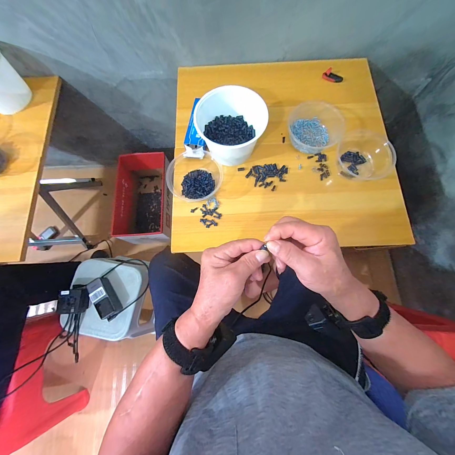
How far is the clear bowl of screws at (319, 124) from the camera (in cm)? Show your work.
Endpoints: (287, 128), (344, 128)
Physical size ≈ 15.0 cm
Size in the image = 344 - 287 = 57 px
Focal length ≈ 200 px
Depth = focal length · physical size / size in the image = 200 · 15.0 / 57 = 52.6 cm
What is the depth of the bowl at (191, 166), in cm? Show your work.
Endpoints: (165, 175), (223, 175)
Physical size ≈ 14.7 cm
Size in the image = 223 - 165 = 58 px
Depth = focal length · physical size / size in the image = 200 · 14.7 / 58 = 50.7 cm
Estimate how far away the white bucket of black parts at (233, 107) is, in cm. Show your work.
Endpoints: (230, 85), (230, 166)
Physical size ≈ 20.4 cm
Size in the image = 166 - 85 = 81 px
Depth = focal length · physical size / size in the image = 200 · 20.4 / 81 = 50.4 cm
